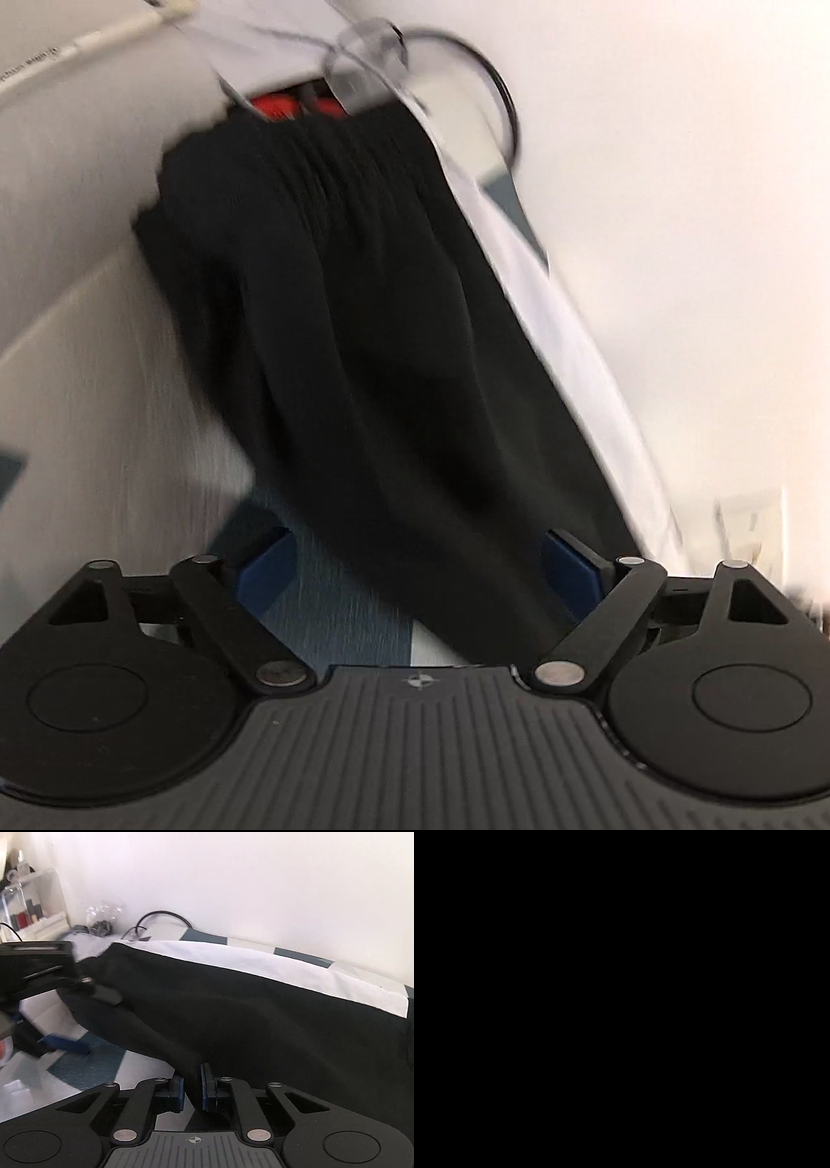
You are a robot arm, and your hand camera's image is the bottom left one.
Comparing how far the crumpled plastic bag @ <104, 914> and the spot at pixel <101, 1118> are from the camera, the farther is the crumpled plastic bag @ <104, 914>.
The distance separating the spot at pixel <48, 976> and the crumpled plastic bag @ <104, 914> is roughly 44.3 cm.
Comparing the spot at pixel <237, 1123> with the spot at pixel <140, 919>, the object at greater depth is the spot at pixel <140, 919>.
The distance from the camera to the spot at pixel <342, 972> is 33.8 cm.
